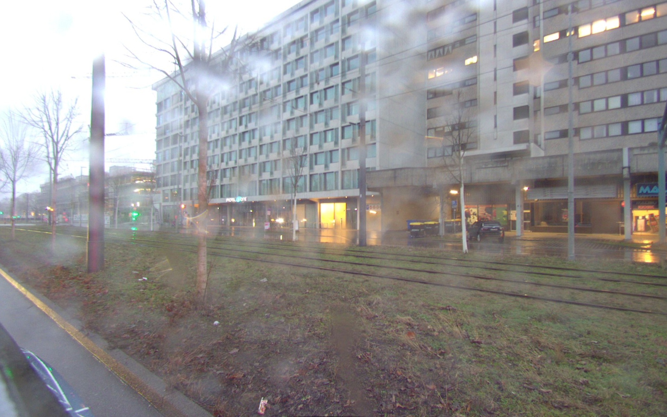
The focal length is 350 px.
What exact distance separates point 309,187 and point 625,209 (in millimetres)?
34054

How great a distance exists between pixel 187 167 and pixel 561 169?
65747 mm

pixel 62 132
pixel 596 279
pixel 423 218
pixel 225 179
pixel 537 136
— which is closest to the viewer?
pixel 596 279

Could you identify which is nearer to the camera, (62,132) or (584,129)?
(62,132)

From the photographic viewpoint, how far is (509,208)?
36.8 meters

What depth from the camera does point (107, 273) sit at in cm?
842

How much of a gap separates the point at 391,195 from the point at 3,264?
3624 cm

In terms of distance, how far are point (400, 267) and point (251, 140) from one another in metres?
51.8

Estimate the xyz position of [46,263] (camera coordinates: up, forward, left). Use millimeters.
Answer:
(-1507, 9562, 7774)

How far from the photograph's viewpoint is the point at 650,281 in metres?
7.41

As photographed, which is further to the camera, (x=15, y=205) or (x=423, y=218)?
(x=423, y=218)

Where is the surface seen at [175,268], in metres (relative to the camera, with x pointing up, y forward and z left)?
(-1.64, 9.48, 4.18)

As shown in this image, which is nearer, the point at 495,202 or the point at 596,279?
the point at 596,279

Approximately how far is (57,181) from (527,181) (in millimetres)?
35419

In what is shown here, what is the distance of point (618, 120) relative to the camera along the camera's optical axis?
35634mm

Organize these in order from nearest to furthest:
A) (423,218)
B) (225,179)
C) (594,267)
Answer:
(594,267)
(423,218)
(225,179)

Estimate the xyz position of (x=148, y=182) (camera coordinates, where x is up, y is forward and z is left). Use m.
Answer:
(2.30, 33.76, 17.53)

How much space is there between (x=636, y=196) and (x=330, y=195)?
3077 centimetres

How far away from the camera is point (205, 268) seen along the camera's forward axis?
9.56 meters

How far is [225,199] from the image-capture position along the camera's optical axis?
2454 inches

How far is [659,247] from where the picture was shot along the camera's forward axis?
66.7ft

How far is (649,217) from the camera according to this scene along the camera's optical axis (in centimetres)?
3644

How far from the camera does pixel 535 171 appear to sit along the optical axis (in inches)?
1144
